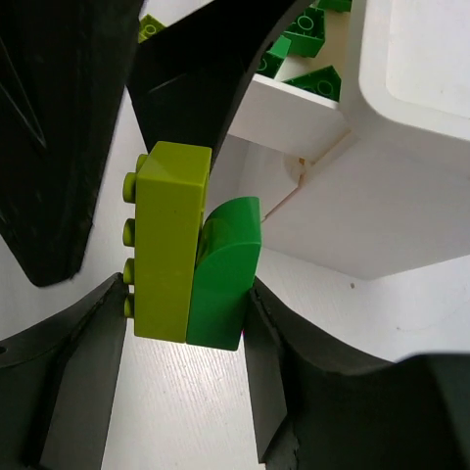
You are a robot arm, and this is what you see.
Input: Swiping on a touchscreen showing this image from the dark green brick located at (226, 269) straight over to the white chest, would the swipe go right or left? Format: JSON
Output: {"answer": "right"}
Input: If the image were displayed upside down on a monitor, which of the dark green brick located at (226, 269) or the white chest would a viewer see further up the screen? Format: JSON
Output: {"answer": "the dark green brick"}
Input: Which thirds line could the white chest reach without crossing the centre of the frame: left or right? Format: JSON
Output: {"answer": "right"}
